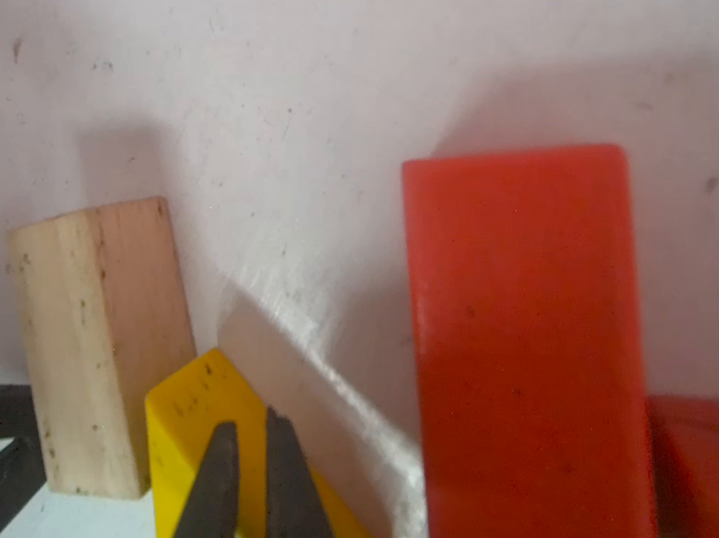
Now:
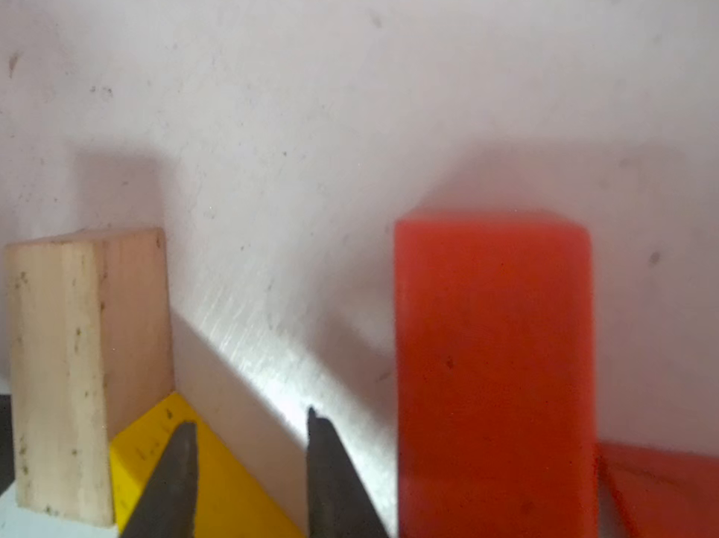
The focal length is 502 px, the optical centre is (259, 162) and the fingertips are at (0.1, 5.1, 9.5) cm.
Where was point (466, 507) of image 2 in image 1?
[500, 472]
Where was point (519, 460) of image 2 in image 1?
[558, 417]
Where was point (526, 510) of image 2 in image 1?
[568, 472]
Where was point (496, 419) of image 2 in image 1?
[528, 371]
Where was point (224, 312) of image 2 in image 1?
[240, 283]
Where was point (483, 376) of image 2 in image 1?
[510, 325]
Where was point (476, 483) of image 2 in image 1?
[509, 444]
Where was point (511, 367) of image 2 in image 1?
[543, 312]
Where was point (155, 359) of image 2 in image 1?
[170, 329]
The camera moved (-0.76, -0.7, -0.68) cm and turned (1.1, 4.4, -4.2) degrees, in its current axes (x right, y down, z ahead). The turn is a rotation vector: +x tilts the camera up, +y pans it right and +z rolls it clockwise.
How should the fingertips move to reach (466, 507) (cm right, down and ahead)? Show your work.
In image 1: (500, 472)
Lens distortion: small
Corrected for the turn = (500, 472) rotated by (-1.1, -4.4, 4.2) degrees = (434, 491)
Parallax in x = 434 - 466 = -32 px
Pixels from centre = 434 - 259 = 175 px
Depth = (focal length * move right - pixels from centre * move ahead) / parallax = (502 * (-0.76) - 175 * (-0.68)) / (-32) = (-381.52 - (-119)) / (-32) = -262.52 / (-32) = 8.2 cm
Right of the camera ~ 3.4 cm
Down from the camera ~ 5.3 cm
From the fingertips = (right, down, depth) - fingertips = (3.4, 5.3, 8.2) - (0.1, 5.1, 9.5) = (3.3, 0.2, -1.3) cm
If I closed now, would that point be between the fingertips? maybe
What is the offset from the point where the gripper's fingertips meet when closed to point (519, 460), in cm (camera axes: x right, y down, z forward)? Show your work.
In image 1: (558, 417)
Lens distortion: small
Corrected for the turn = (558, 417) rotated by (-1.1, -4.4, 4.2) degrees = (492, 438)
Parallax in x = 492 - 519 = -27 px
Pixels from centre = 492 - 259 = 233 px
Depth = (focal length * move right - pixels from centre * move ahead) / parallax = (502 * (-0.76) - 233 * (-0.68)) / (-27) = (-381.52 - (-158.44)) / (-27) = -223.08 / (-27) = 8.3 cm
Right of the camera ~ 4.3 cm
Down from the camera ~ 4.6 cm
From the fingertips = (right, down, depth) - fingertips = (4.3, 4.6, 8.3) - (0.1, 5.1, 9.5) = (4.2, -0.5, -1.2) cm
If I closed now, would that point be between the fingertips? maybe
